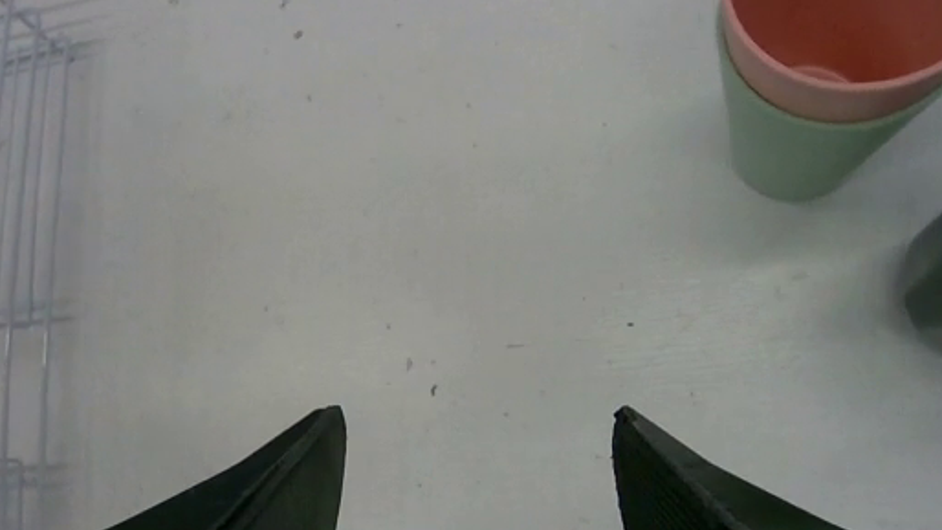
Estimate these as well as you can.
How much left-right adjustment before the fingers are lined up with the teal cup seen at (788, 156) (cm)?

12.9 cm right

How far is the teal cup seen at (788, 156) beyond where the jaws currently end, along the gripper axis (cm)?

16.0 cm

